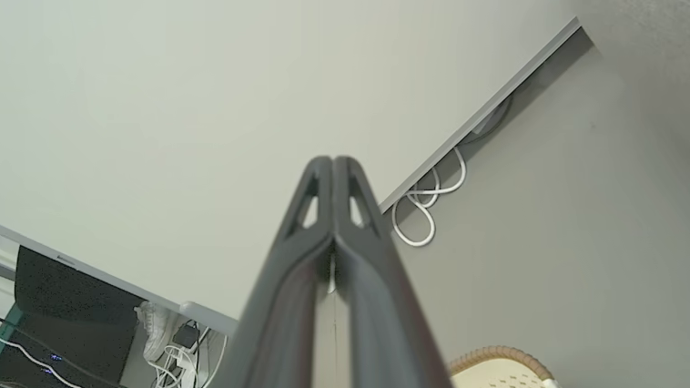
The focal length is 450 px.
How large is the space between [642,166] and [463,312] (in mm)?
323

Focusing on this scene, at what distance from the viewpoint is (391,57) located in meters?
0.690

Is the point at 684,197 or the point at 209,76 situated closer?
the point at 684,197

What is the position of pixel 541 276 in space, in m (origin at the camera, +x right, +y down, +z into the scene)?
(0.267, 0.111, 0.626)

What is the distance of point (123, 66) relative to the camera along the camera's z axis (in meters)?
0.654

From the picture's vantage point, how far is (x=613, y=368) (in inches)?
19.84

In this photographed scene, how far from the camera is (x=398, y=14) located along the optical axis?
2.128 ft

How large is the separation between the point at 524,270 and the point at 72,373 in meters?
1.602

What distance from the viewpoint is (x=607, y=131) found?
64.1 centimetres

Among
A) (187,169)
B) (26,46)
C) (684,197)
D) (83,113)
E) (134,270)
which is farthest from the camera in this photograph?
(134,270)

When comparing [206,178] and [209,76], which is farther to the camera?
[206,178]

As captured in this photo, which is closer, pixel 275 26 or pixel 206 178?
pixel 275 26

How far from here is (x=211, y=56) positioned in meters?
0.659

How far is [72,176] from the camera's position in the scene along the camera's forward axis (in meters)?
0.762

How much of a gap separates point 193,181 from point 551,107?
0.634 metres

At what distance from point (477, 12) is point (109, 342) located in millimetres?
1756

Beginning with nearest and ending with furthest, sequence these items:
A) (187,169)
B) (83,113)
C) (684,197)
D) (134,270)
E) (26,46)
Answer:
1. (684,197)
2. (26,46)
3. (83,113)
4. (187,169)
5. (134,270)

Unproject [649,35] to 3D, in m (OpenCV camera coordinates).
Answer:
(0.202, -0.105, 0.285)

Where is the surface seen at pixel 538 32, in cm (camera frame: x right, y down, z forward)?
(30.8, -25.7, 69.0)

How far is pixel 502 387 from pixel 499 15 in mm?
515

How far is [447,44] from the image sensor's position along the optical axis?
685mm

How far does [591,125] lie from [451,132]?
0.720 ft

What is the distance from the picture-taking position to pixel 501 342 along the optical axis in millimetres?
627
